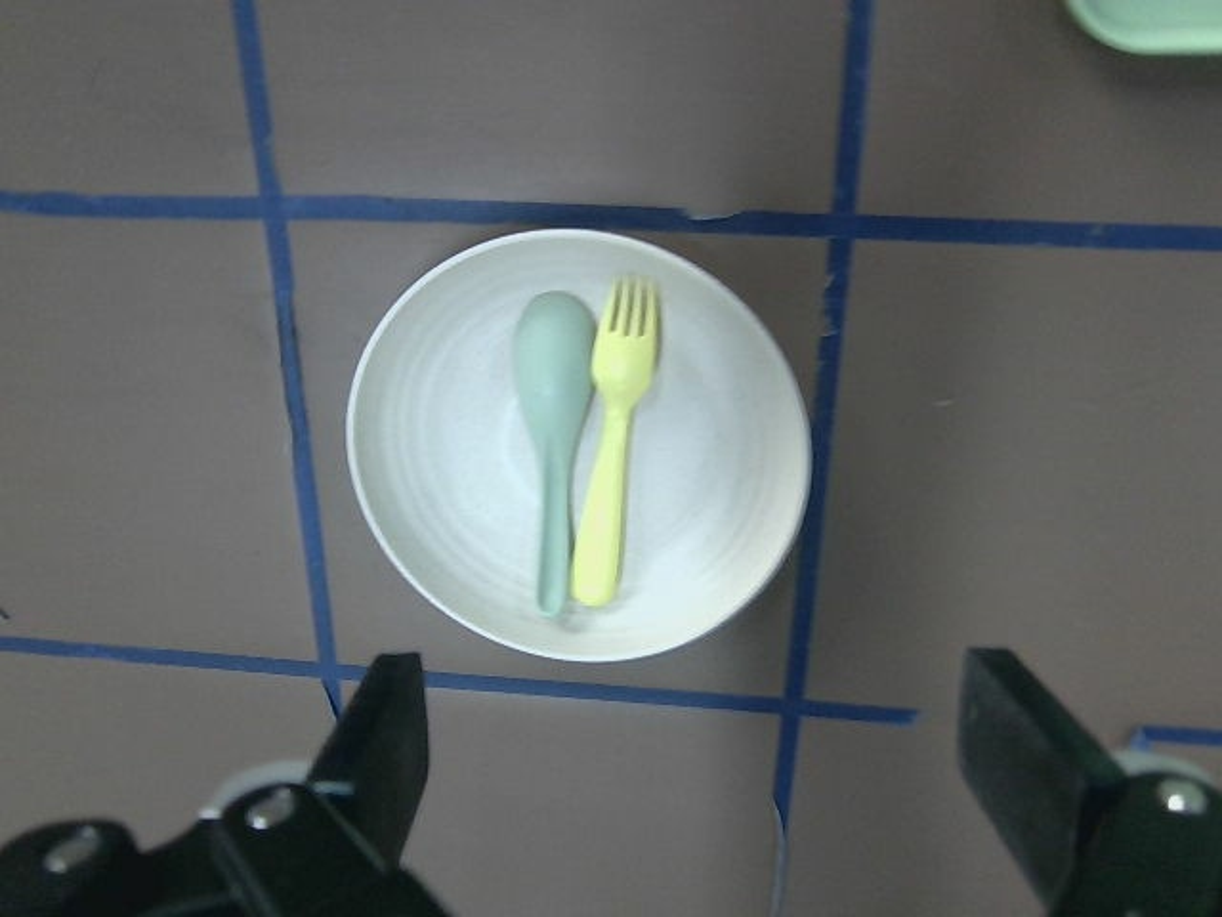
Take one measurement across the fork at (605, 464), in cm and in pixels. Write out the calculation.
Real size ≈ 15.3 cm
Opposite edges: (583, 602), (637, 278)
Apparent size = √((637 − 583)² + (602 − 278)²) = 328 px
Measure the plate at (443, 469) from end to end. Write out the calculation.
Real size ≈ 20.0 cm
Opposite edges: (351, 388), (805, 502)
Apparent size = √((805 − 351)² + (502 − 388)²) = 468 px
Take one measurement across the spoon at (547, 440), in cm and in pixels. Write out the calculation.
Real size ≈ 14.6 cm
Opposite edges: (538, 605), (557, 291)
Apparent size = √((557 − 538)² + (605 − 291)²) = 315 px
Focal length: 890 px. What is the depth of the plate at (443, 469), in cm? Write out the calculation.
Depth = focal length × real size / apparent size = 890 × 20.0 / 468 = 38.0 cm
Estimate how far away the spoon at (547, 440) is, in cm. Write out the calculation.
Depth = focal length × real size / apparent size = 890 × 14.6 / 315 = 41.3 cm
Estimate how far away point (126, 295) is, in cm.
40.3
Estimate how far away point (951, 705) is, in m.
0.446
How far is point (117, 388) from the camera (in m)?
0.420
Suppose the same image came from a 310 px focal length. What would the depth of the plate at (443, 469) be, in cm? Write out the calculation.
Depth = focal length × real size / apparent size = 310 × 20.0 / 468 = 13.2 cm
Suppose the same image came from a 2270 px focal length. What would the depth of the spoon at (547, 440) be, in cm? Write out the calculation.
Depth = focal length × real size / apparent size = 2270 × 14.6 / 315 = 105.2 cm
